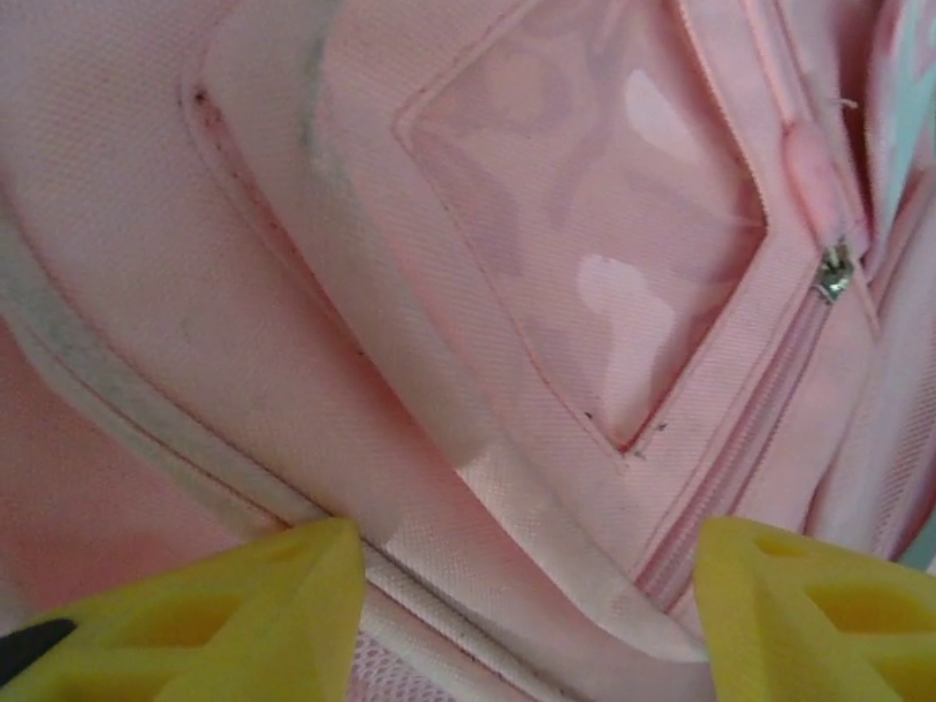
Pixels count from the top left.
Query: Quick sanity check: is the bag @ (534, 217) closer than 10 cm to the end effector tips?
(1) No (2) Yes
Result: 2
